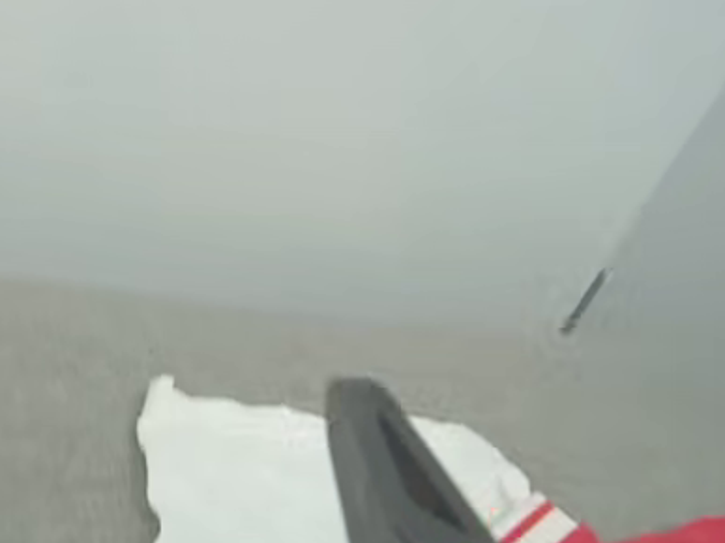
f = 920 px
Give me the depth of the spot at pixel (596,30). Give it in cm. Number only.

64.7

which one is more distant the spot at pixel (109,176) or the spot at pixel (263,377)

spot at pixel (109,176)

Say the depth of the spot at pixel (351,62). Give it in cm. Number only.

59.8

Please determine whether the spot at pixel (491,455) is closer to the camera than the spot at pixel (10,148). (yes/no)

Yes.

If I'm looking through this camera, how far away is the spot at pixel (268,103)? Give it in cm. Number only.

59.4

